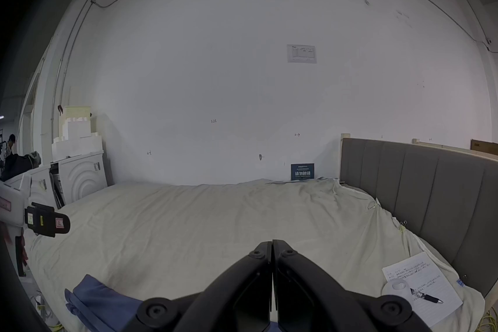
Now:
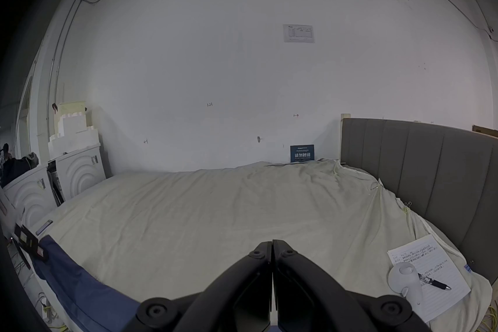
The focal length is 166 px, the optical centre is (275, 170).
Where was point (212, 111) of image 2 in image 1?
[216, 127]
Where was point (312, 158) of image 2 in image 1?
[312, 176]
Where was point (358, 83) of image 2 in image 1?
[358, 103]
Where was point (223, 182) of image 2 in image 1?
[225, 198]
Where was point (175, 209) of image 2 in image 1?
[178, 223]
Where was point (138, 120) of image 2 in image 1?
[143, 131]
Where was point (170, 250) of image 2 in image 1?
[174, 263]
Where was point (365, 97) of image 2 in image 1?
[365, 116]
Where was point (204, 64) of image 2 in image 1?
[210, 81]
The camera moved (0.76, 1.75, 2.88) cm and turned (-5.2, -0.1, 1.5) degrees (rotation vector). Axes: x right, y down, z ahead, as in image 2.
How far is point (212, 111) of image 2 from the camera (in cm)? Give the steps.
In image 1: (216, 127)
Lens distortion: too large to triangulate
Depth ≈ 108.6 cm
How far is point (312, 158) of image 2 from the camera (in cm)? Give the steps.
In image 1: (312, 176)
Lens distortion: small
Corrected for the turn = (312, 176) rotated by (5.2, 0.1, -1.5) degrees = (312, 160)
Parallax in y = 160 − 158 = 2 px, too small to triangulate
Depth ≈ 121.4 cm
